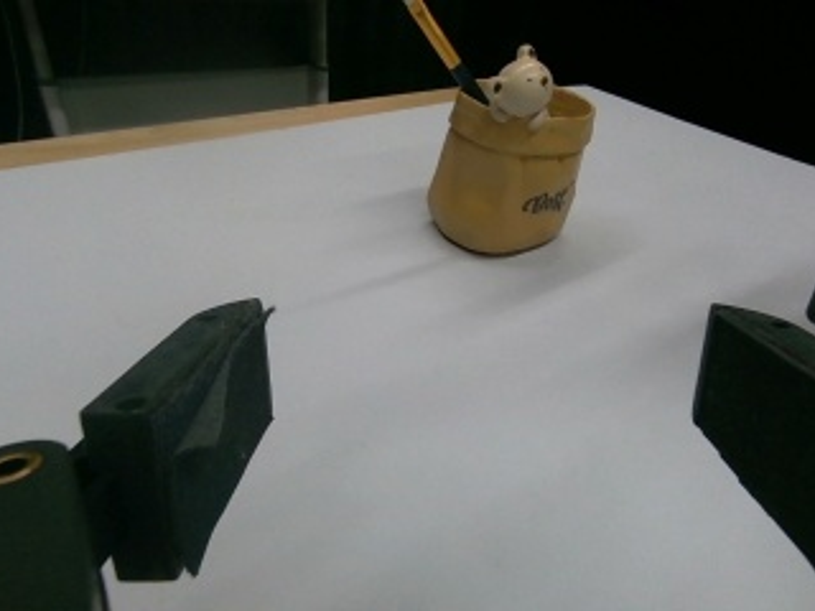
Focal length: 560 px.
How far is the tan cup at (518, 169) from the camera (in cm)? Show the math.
True span ≈ 7.4 cm
Opposite edges: (445, 149), (575, 185)
Apparent span = √((575 - 445)² + (185 - 149)²) = 135 px
Depth = focal length × true span / apparent span = 560 × 7.4 / 135 = 30.7 cm
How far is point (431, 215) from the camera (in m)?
0.32
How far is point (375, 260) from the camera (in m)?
0.29
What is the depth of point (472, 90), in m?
0.28
